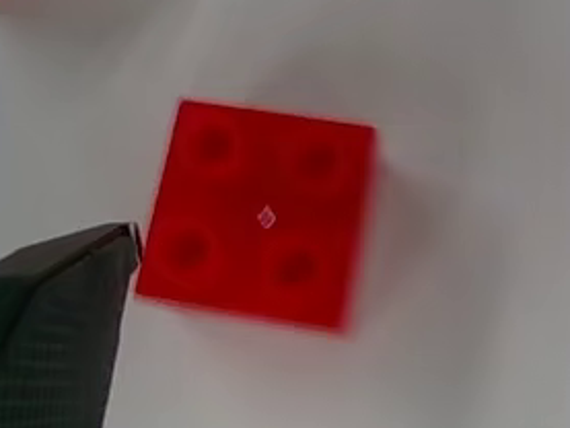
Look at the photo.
> Tell me how far into the scene point (490, 424) sits, measured from the camera. (Unit: centimeters) Leave out the unit.
13.0
> I'm wondering how far point (346, 264) is from point (254, 307). (Unit: centimeters) Leave out the unit.
1.5
> If I'm looking through this camera, how far away is point (544, 118) in centimeters? Leave out the unit.
14.1
